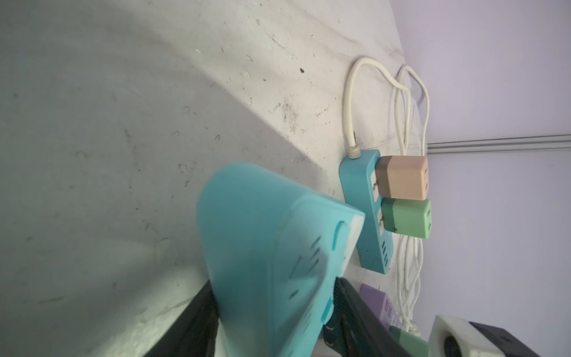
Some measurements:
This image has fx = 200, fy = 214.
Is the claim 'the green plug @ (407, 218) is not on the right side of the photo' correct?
no
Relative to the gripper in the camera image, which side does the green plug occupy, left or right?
right
